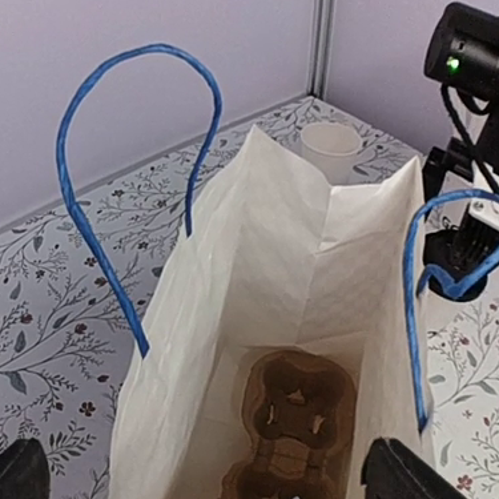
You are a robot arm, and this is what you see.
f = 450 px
Query: Relative to the gripper, how far over to the left or right is the brown pulp cup carrier? Use centimetres. Tell me briefly.
Result: It's 9.3 cm to the right.
Query: How far does the TCP still need to travel forward to reach the level of the brown pulp cup carrier? Use centimetres. Tell me briefly.
Result: Roughly 25.4 cm.
